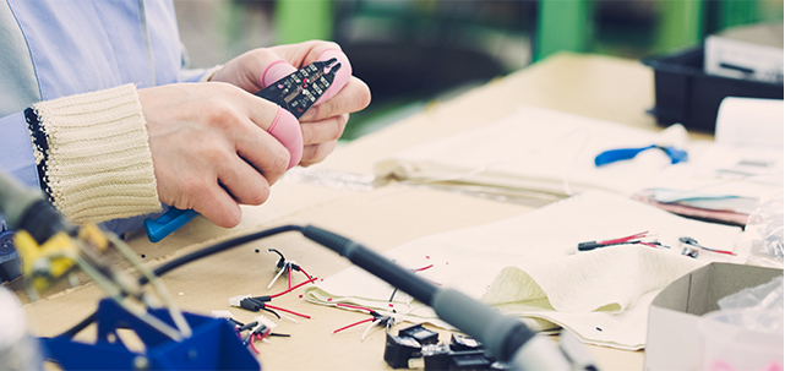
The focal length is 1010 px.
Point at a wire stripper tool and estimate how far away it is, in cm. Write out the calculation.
Pixel: (292, 138)
Endpoints: (152, 241), (336, 60)
Size in the image = sqrt((336 - 152)**2 + (241 - 60)**2) = 258 px
Real size ~ 20.6 cm
Depth = focal length * real size / size in the image = 1010 * 20.6 / 258 = 80.6 cm
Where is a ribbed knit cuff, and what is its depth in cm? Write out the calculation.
Pixel: (94, 154)
Endpoints: (64, 97), (127, 216)
Size in the image = sqrt((127 - 64)**2 + (216 - 97)**2) = 135 px
Real size ~ 9.6 cm
Depth = focal length * real size / size in the image = 1010 * 9.6 / 135 = 71.8 cm
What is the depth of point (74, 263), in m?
0.499
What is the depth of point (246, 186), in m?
0.765
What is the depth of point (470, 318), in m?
0.542
